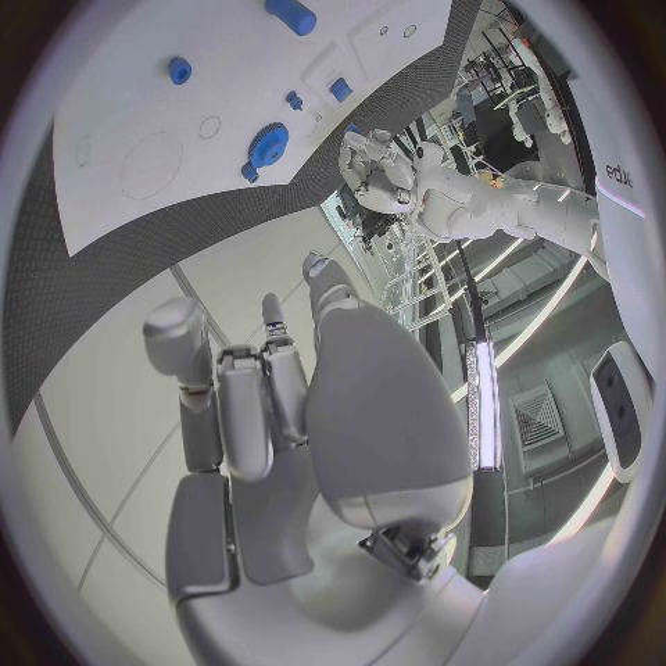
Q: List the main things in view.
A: Robotic hands, robot arm, blue parts, white board, ceiling lights
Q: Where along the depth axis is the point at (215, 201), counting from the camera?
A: 24cm
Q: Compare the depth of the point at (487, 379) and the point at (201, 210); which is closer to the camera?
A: The point at (201, 210)
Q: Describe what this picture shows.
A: A fisheye view shows a grey robotic hand in front of a white board with blue parts on it, with another robotic hand and arm and a lab-like room in the background.
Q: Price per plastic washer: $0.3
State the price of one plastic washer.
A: One plastic washer costs $0.3.
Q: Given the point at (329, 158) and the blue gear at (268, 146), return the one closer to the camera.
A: The blue gear at (268, 146)
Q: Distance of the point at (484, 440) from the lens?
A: 44cm
